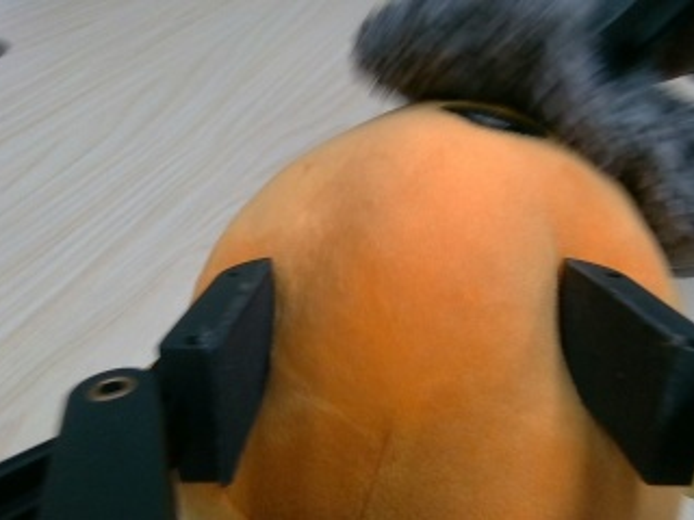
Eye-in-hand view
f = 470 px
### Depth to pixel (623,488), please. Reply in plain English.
Pixel (623,488) sits about 7.5 cm away.

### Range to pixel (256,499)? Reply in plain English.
Around 8.3 cm.

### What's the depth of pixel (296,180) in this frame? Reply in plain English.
About 10.0 cm from the camera.

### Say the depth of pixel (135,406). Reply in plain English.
The depth is 6.0 cm.

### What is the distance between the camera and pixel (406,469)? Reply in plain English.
Its depth is about 7.4 cm.

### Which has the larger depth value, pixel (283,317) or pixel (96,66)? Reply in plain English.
Pixel (96,66) is further away.

